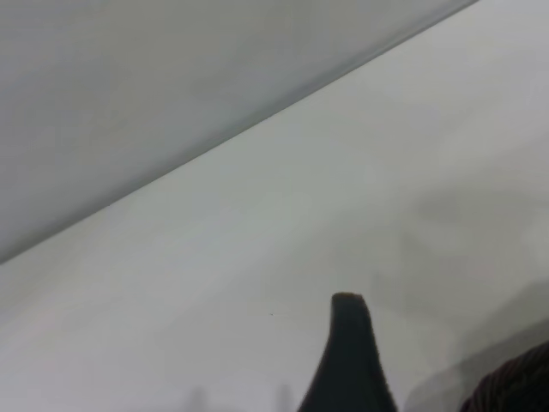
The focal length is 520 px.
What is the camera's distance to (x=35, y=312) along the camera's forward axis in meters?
0.422

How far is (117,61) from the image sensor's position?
15.41 inches

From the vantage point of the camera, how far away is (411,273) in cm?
45.4

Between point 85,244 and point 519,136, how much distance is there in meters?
0.422

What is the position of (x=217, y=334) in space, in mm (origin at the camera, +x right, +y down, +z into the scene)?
(-50, 98, 421)

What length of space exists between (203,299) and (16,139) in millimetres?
186

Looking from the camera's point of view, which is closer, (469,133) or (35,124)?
(35,124)

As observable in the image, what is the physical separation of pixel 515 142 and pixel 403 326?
225mm

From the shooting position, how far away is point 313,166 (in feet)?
1.629

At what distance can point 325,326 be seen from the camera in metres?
0.430

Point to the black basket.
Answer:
(519, 390)

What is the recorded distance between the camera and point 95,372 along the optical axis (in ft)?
1.322

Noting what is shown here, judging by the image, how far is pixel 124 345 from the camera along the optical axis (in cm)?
41.3

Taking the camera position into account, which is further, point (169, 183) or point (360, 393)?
point (169, 183)

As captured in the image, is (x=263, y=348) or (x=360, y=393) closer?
(x=360, y=393)

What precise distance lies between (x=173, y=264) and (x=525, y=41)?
17.66 inches

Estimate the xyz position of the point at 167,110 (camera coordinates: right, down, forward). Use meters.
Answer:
(-0.097, -0.088, 0.454)

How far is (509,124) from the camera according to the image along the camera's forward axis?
0.530 metres
